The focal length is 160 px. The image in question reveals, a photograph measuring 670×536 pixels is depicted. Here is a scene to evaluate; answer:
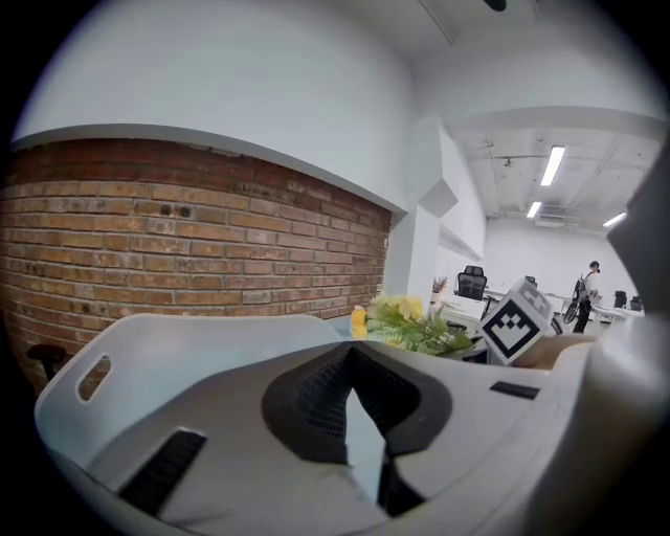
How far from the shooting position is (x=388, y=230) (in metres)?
1.01

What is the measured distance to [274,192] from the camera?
21.83 inches

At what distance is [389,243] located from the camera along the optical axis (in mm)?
1010

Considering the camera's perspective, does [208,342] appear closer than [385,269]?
Yes

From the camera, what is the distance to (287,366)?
2.81 inches

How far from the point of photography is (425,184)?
80.7 centimetres

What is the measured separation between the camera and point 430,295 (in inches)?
44.08

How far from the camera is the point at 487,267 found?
302.4cm

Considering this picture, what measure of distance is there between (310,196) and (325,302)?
504 mm

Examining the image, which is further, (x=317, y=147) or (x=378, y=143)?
(x=378, y=143)

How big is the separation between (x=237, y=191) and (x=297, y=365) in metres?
0.62

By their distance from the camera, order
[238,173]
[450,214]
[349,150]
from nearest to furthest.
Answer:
[238,173] < [349,150] < [450,214]

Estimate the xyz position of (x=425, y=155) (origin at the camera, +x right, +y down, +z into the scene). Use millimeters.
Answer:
(513, -671, 789)

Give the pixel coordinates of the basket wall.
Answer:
(157,344)

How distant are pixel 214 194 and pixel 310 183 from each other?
0.38 meters

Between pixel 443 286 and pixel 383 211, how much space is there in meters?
0.91

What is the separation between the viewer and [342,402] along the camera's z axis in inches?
3.36

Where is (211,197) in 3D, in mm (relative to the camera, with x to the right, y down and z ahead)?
(-444, -229, 423)
